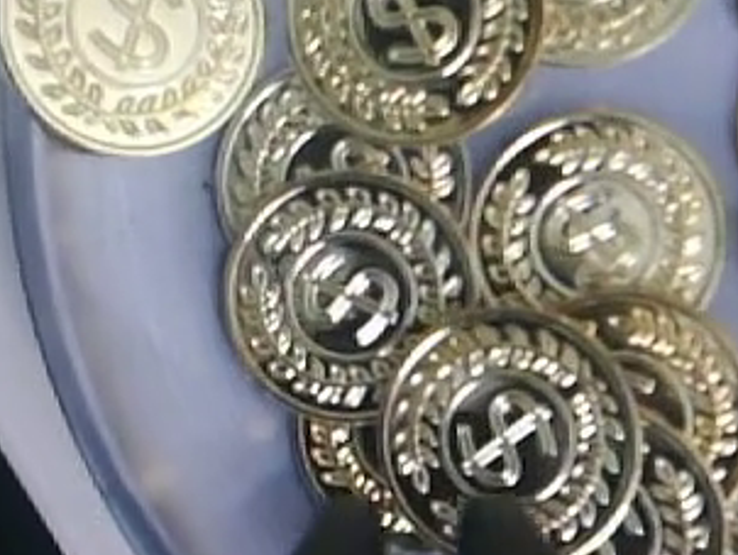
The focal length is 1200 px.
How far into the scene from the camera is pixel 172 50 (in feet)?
0.502

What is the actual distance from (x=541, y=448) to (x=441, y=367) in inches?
0.64

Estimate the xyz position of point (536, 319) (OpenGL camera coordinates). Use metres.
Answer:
(0.021, -0.005, -0.151)

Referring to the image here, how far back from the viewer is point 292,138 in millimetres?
157

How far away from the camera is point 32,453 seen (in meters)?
0.175

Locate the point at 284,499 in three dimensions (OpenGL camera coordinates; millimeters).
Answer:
(-11, -30, -163)

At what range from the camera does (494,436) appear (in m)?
0.153

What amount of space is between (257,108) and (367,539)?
0.232ft

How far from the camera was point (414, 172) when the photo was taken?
156mm

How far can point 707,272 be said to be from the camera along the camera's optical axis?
0.153 m

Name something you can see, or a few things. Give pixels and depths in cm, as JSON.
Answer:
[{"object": "coins", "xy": [595, 209], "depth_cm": 15.4}]

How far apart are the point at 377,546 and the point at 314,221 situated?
0.201ft

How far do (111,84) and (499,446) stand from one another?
6.7cm

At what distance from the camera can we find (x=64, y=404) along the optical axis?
0.156 m

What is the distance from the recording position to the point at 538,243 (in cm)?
15.6
